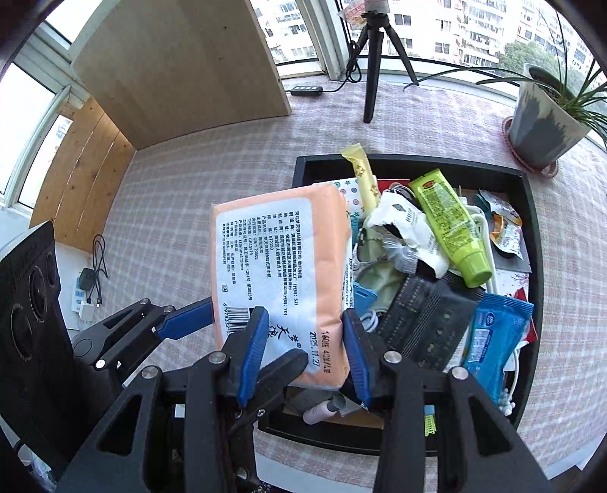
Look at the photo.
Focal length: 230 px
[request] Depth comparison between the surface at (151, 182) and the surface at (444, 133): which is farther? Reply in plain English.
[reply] The surface at (151, 182) is farther.
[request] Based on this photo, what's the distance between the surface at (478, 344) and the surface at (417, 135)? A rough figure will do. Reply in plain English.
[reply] Somewhere around 30 cm.
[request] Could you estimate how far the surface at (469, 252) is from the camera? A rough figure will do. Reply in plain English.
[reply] 16 cm or so.
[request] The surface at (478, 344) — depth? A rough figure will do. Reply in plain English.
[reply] Depth: 16 cm.
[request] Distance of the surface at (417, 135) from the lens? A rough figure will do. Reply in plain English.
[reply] Somewhere near 29 cm.
